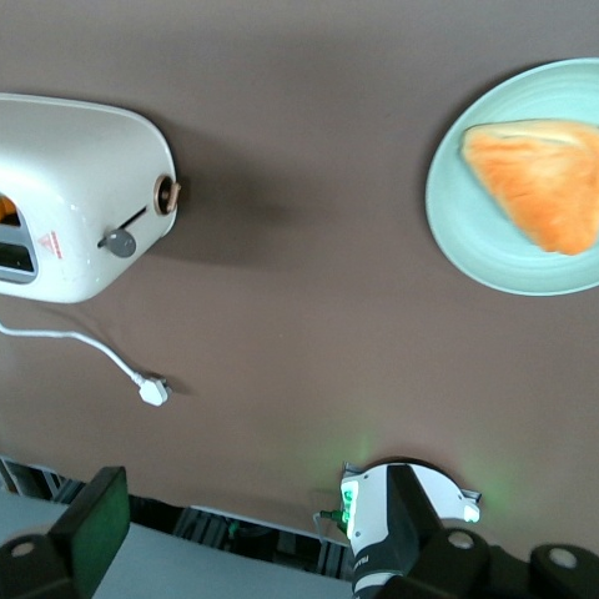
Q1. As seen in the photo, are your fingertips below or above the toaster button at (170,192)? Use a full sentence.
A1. In the photo, the fingertips are below the toaster button at (170,192).

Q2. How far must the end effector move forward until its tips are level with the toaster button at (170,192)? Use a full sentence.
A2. Looking down the gripper's axis, the fingertips are behind the toaster button at (170,192) by 32.1 cm.

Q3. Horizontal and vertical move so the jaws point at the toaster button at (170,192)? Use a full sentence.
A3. To point right at the toaster button at (170,192), I need to shift 10.8 cm to the left and 11.6 cm up.

